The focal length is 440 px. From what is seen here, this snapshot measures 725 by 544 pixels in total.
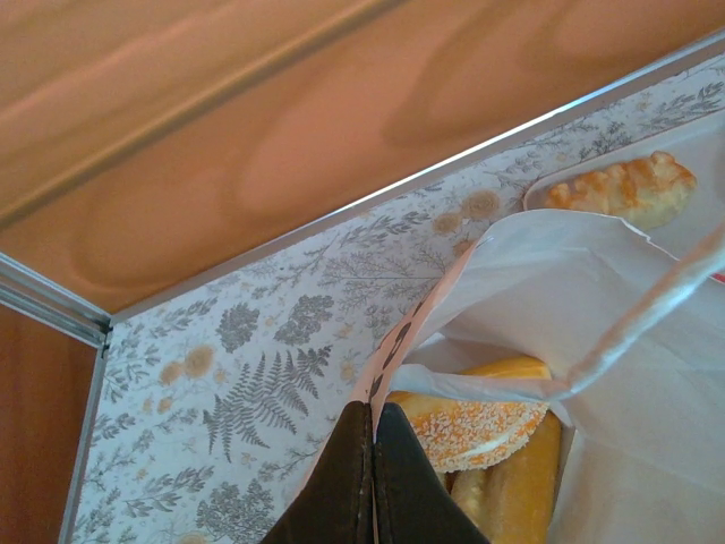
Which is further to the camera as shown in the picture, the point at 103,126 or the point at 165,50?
the point at 103,126

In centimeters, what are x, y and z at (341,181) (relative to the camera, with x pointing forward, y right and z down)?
(54.7, -2.7, -11.0)

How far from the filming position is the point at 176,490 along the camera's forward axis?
42.5 cm

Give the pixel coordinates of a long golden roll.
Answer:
[523,490]

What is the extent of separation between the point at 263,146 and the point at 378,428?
18.19 inches

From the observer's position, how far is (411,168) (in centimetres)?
54.8

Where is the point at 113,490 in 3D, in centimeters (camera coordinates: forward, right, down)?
(45.4, -25.9, 22.8)

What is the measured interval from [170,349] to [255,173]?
23.5cm

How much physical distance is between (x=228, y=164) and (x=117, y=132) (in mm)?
114

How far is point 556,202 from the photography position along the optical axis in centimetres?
37.6

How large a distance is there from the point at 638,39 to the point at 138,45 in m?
0.508

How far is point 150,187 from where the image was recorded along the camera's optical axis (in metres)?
0.505

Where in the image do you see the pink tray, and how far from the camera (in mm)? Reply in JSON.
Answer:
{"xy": [705, 215], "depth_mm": 360}

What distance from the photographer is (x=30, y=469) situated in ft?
1.640

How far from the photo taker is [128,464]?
46.5cm

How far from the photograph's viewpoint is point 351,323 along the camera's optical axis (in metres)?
0.448

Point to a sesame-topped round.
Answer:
(476,428)

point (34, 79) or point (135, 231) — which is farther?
point (135, 231)

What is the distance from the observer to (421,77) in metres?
0.465

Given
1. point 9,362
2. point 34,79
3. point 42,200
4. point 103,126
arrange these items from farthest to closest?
1. point 9,362
2. point 42,200
3. point 103,126
4. point 34,79
